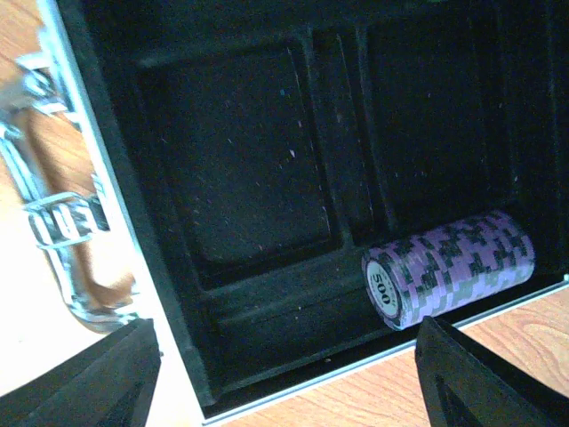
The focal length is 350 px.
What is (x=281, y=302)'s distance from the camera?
17.1cm

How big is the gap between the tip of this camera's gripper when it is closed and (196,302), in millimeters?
66

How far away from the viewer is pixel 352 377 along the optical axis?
0.662 feet

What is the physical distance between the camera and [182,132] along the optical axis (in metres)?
0.146

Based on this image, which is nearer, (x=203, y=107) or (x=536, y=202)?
(x=203, y=107)

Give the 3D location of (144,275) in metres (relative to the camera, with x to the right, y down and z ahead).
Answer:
(-0.052, 0.023, 0.127)

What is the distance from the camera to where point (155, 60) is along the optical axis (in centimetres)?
13.4

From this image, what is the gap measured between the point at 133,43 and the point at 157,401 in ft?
0.550

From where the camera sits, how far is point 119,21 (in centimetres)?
12.7

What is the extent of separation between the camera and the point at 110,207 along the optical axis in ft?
0.402

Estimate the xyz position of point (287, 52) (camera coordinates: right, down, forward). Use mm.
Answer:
(1, -68, 147)

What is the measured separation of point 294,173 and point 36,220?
0.358 feet

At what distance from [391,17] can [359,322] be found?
0.142 meters

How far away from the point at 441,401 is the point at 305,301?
0.098 metres

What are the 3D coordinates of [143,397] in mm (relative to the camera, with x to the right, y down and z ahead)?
(-34, 44, 83)

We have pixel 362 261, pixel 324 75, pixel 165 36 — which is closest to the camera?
pixel 165 36

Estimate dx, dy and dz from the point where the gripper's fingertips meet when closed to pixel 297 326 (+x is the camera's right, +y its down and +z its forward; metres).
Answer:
(0.005, 0.022, 0.075)

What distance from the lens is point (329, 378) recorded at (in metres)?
0.159

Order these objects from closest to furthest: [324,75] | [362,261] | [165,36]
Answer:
[165,36] → [324,75] → [362,261]

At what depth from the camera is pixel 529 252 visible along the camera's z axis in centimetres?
15.9

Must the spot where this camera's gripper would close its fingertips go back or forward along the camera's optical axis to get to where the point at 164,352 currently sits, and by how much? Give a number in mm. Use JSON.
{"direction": "forward", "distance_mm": 39}

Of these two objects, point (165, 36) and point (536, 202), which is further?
point (536, 202)

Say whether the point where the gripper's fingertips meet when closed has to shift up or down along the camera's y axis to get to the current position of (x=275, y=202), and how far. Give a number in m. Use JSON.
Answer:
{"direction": "up", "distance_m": 0.039}

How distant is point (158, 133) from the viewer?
14.3 centimetres

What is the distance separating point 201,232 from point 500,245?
0.136 m

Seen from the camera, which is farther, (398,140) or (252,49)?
(398,140)
